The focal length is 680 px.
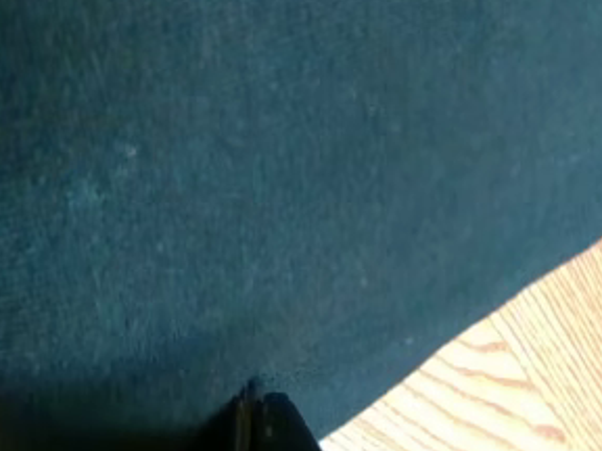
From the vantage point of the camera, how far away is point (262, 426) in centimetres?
8.2

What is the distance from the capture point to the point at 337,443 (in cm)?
29.1

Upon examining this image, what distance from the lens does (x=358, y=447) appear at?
0.299 m

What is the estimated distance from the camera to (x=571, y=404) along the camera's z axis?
0.389 metres

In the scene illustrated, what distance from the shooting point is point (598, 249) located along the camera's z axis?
0.381m
